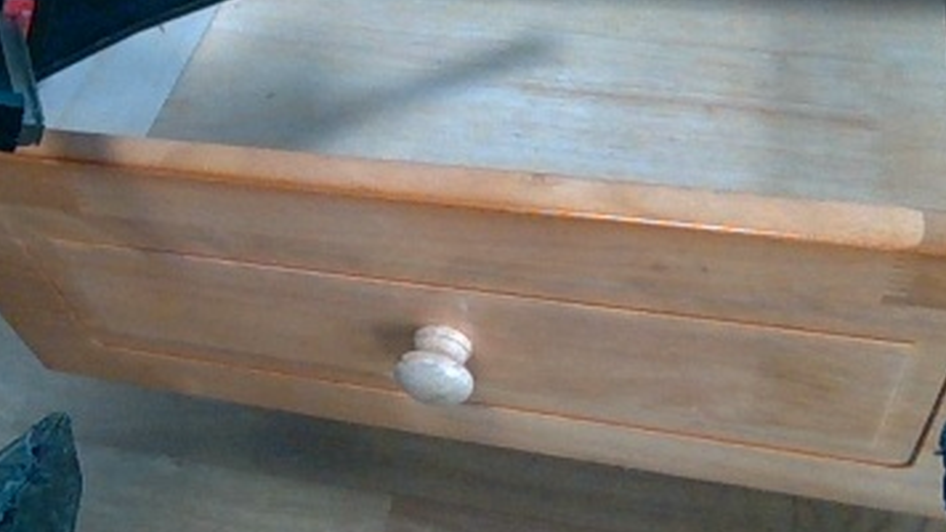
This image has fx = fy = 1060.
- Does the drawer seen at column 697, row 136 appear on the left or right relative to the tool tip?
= right
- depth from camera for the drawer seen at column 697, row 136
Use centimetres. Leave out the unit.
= 42.1
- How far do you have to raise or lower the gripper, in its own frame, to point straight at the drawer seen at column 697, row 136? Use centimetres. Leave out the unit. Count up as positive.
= -11.8
